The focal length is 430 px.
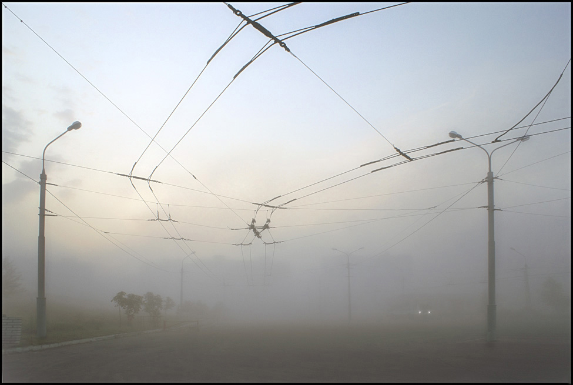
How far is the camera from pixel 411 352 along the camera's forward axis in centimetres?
1748

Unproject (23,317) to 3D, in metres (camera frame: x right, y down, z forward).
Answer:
(-13.59, 6.43, 21.94)

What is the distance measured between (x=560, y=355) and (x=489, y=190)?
8967 mm

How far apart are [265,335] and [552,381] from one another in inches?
862

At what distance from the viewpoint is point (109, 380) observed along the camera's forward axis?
37.0 ft

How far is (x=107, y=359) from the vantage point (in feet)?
51.6

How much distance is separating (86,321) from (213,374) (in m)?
23.9

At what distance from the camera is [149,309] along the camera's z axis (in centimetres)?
4444

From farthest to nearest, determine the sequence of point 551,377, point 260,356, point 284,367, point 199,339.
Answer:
point 199,339, point 260,356, point 284,367, point 551,377

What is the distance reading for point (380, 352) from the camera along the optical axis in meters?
17.4

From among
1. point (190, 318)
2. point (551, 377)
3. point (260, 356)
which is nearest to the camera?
point (551, 377)

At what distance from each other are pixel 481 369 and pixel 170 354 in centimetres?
1153

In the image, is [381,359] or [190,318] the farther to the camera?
[190,318]

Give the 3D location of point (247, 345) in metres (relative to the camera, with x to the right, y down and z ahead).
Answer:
(-1.97, 7.76, 21.58)

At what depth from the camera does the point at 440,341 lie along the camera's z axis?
73.8 ft

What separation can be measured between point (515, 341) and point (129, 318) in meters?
31.3

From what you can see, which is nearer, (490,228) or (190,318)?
(490,228)

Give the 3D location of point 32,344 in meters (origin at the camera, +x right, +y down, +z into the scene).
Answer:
(-11.20, 6.68, 18.72)

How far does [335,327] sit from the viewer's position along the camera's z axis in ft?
142

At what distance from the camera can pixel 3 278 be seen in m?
33.4

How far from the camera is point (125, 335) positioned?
30.1 metres

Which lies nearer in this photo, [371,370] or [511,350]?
[371,370]

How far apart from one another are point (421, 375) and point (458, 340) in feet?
39.7
